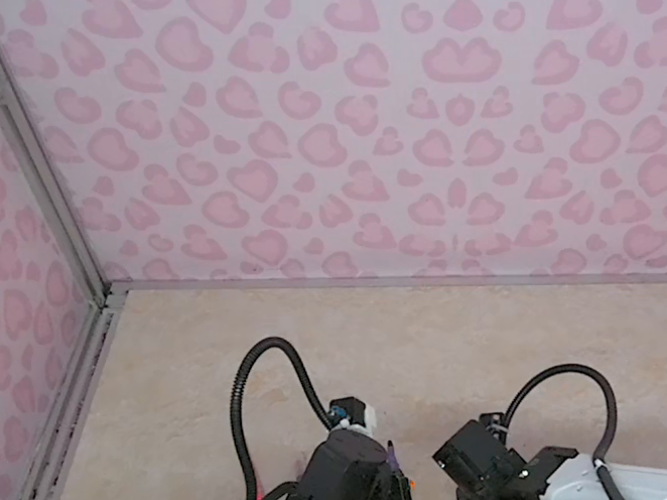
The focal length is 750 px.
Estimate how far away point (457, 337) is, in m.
1.164
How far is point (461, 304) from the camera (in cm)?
121.1
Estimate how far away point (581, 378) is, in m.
0.834
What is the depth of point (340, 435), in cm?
67.6
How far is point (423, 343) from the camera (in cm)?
116.4
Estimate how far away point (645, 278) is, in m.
1.262
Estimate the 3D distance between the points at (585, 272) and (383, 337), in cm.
36.4
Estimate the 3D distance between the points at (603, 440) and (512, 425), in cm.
19.2
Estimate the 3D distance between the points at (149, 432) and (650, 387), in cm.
71.9
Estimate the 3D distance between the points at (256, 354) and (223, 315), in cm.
58.1
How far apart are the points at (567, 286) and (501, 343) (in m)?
0.162
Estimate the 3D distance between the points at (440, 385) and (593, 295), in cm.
30.6
